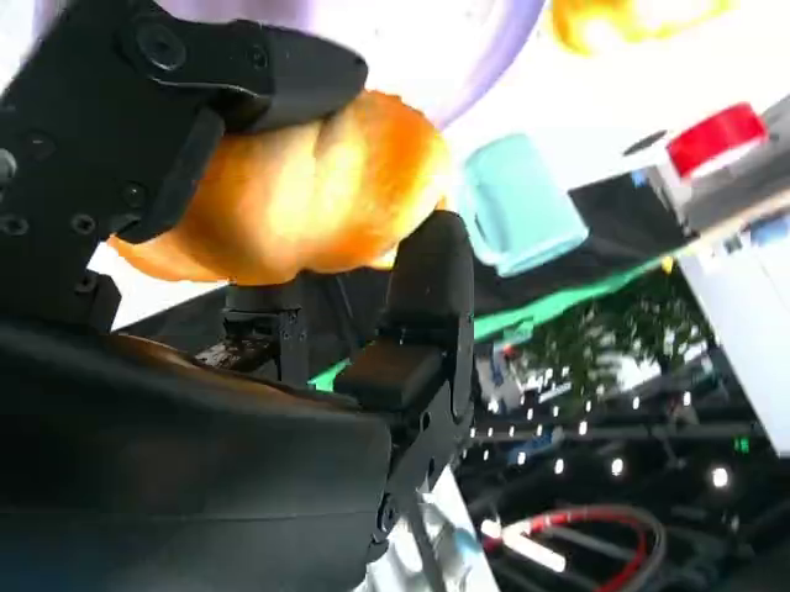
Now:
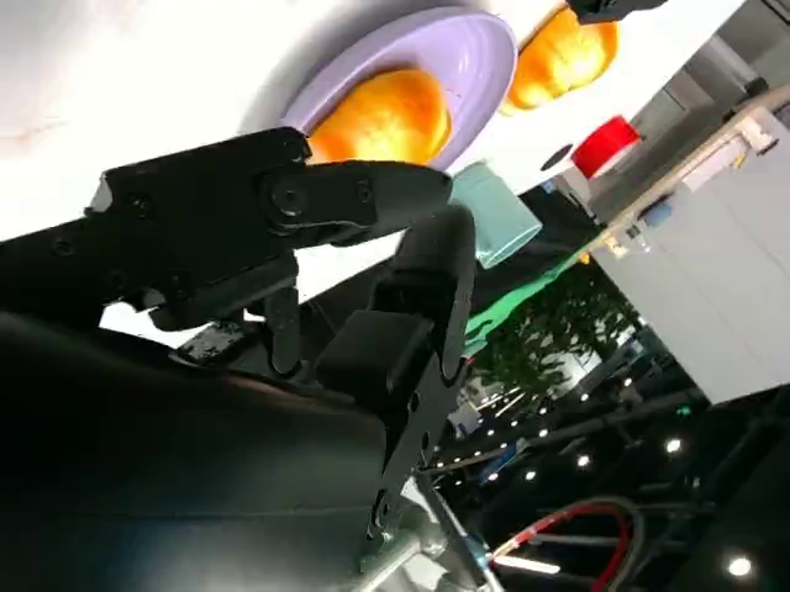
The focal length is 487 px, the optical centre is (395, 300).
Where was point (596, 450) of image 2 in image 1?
[634, 459]
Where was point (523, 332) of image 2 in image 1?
[585, 324]
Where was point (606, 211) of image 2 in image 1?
[703, 219]
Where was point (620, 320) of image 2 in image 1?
[693, 333]
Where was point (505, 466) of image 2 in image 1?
[536, 452]
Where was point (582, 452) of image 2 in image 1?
[618, 457]
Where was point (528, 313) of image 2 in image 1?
[593, 307]
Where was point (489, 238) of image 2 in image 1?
[511, 238]
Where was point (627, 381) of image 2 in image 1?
[687, 397]
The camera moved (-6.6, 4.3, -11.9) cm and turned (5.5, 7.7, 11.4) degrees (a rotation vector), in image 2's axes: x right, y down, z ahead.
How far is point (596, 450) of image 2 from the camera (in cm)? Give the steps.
Match in image 1: (634, 459)
Lens distortion: small
Corrected for the turn = (634, 459) rotated by (-5.5, -7.7, -11.4) degrees = (593, 458)
Disparity in y = 458 - 450 = 8 px, too small to triangulate
Estimated depth ≈ 477.6 cm
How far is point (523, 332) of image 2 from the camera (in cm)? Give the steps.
Match in image 1: (585, 324)
Lens distortion: small
Corrected for the turn = (585, 324) rotated by (-5.5, -7.7, -11.4) degrees = (520, 338)
Disparity in y = 338 - 332 = 6 px, too small to triangulate
Estimated depth ≈ 435.8 cm
